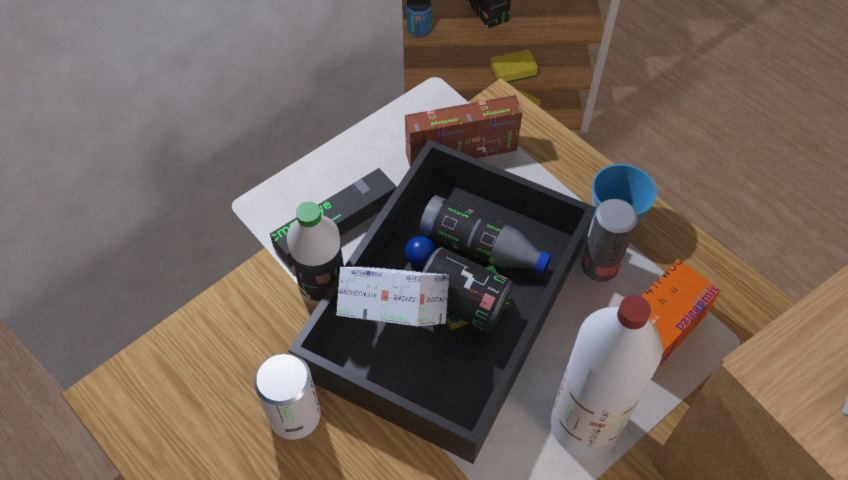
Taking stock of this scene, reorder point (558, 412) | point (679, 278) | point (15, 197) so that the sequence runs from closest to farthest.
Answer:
point (558, 412) < point (679, 278) < point (15, 197)

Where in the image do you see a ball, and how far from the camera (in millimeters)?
(419, 250), 1187 millimeters

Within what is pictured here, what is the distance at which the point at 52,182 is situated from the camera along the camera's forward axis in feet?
4.031

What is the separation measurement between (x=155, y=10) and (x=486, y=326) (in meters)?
0.614

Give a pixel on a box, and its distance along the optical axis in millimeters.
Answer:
(467, 128), 1261 millimeters

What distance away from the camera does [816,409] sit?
2.606 feet

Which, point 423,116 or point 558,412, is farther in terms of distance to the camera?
point 423,116

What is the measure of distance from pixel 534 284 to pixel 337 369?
1.033ft

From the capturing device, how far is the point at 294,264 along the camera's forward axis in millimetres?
1119

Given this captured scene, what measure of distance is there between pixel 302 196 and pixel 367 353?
28.0 cm

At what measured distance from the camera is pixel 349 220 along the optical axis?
4.051 feet

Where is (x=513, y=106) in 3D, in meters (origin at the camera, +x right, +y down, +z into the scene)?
(0.132, -0.196, 1.266)

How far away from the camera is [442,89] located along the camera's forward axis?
140.5cm

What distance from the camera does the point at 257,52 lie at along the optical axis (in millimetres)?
1356

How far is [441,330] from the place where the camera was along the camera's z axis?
3.822 feet

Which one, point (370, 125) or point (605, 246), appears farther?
point (370, 125)

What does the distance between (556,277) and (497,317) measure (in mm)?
94

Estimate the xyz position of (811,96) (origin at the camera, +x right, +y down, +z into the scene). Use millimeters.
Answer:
(1158, -429, 2570)

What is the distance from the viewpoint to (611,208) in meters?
1.114
